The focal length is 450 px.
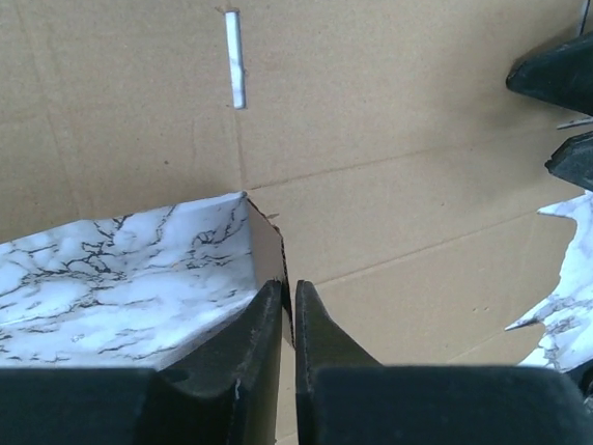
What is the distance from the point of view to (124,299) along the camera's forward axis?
0.543ft

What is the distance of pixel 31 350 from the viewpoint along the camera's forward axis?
6.21 inches

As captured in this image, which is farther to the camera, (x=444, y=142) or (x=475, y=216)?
(x=475, y=216)

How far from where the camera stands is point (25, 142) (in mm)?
131

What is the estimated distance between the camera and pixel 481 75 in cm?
19.7

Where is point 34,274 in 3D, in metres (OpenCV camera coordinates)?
(-0.085, 0.017, 0.148)

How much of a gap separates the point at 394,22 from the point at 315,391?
163 mm

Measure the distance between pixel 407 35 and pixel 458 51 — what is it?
0.03 metres

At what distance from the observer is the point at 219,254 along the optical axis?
0.575 feet

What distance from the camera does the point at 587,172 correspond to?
0.529ft

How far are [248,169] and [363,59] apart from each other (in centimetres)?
6.0

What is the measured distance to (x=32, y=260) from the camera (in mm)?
146

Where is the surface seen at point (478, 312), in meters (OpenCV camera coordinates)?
(0.114, 0.056, 0.275)

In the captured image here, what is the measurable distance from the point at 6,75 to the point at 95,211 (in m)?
0.04

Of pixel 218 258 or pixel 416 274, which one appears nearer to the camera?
pixel 218 258

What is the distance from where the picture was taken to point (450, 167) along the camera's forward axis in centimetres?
21.1

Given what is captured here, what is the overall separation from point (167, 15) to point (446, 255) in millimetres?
175

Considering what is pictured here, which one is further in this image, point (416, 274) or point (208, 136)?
point (416, 274)

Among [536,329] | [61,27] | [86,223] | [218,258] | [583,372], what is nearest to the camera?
[61,27]

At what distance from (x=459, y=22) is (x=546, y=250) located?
6.68 inches

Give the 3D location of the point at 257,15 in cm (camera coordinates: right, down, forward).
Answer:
(-1.2, -6.6, 14.5)

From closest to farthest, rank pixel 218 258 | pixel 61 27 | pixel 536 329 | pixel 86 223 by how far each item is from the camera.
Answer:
pixel 61 27, pixel 86 223, pixel 218 258, pixel 536 329

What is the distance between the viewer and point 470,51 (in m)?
0.19
